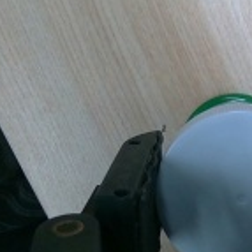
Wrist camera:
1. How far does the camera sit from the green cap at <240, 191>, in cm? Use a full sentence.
The range from the camera to the green cap at <240, 191> is 7.3 cm.
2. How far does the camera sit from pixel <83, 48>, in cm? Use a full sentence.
The range from the camera to pixel <83, 48> is 14.4 cm.
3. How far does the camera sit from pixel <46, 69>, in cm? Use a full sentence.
The range from the camera to pixel <46, 69> is 14.9 cm.
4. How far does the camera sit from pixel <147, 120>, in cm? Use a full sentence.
The range from the camera to pixel <147, 120> is 14.3 cm.
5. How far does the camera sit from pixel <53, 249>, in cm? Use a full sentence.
The range from the camera to pixel <53, 249> is 6.5 cm.
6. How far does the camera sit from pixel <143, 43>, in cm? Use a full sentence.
The range from the camera to pixel <143, 43> is 13.8 cm.
